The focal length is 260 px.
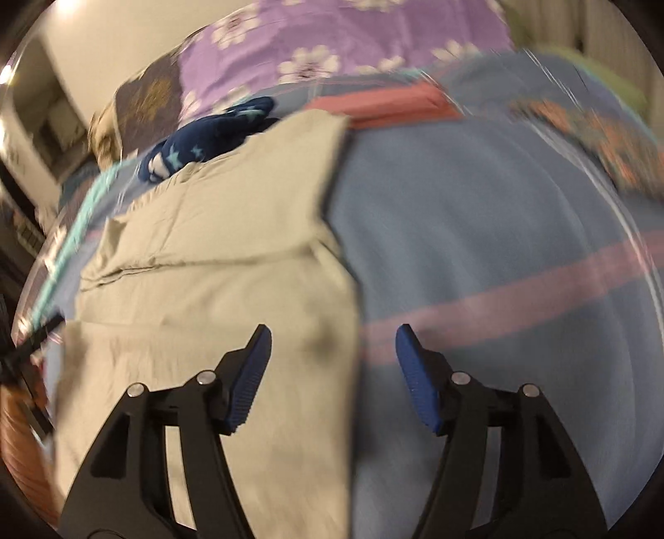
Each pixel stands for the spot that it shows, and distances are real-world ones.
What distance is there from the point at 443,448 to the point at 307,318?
107 millimetres

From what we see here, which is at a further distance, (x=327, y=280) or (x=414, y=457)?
(x=327, y=280)

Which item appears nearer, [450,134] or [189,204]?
[450,134]

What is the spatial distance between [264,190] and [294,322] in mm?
147

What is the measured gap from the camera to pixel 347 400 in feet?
0.388

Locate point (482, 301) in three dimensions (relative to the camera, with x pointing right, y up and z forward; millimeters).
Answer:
(85, -22, 125)

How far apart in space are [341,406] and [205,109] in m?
1.145

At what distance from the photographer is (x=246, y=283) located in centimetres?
17.9

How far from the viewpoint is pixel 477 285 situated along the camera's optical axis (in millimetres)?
131

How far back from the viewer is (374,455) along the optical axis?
0.101 meters

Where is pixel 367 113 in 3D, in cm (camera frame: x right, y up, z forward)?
(4.2, 18.0, 26.8)

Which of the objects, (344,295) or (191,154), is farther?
(191,154)

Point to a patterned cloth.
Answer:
(602, 137)

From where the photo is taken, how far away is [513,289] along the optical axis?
0.120 metres

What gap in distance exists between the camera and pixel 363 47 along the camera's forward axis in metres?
0.681

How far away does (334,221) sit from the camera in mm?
188

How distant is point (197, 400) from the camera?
0.063 metres

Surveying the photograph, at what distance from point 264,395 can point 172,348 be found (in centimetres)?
8.9
